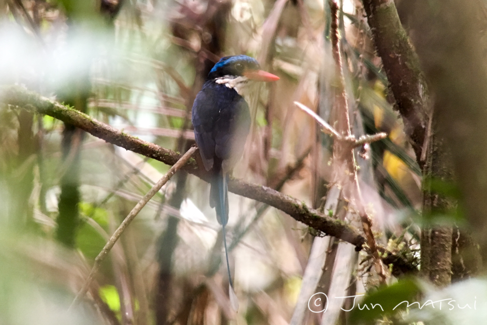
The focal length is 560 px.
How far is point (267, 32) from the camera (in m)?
0.813
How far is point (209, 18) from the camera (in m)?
0.910
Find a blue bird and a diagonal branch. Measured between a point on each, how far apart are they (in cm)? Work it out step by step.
Blue bird: pixel (225, 125), depth ≈ 76.4 cm
Diagonal branch: pixel (128, 221), depth ≈ 58.8 cm
Gap in the image plane ≈ 14.8 cm
Depth gap = 76.4 - 58.8 = 17.6 cm
Straight-line distance = √(gap in the image plane² + depth gap²) = √(14.8² + 17.6²) = 23.0 cm
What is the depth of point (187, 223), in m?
0.822
